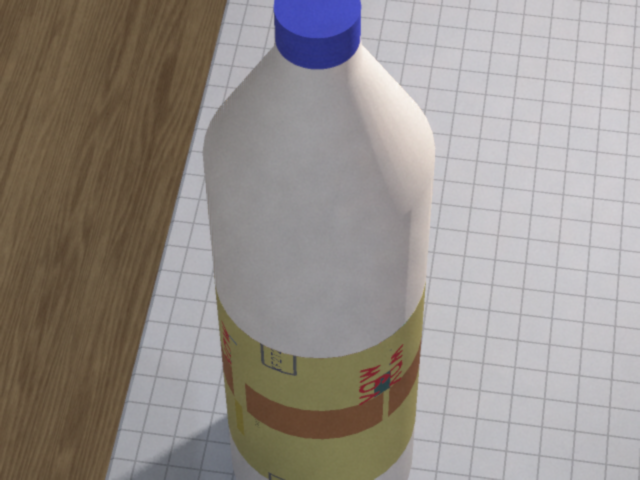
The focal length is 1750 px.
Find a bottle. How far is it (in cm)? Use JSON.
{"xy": [320, 253], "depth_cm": 63.9}
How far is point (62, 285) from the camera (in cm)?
178.6
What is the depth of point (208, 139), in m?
0.66
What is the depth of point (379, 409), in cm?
74.5
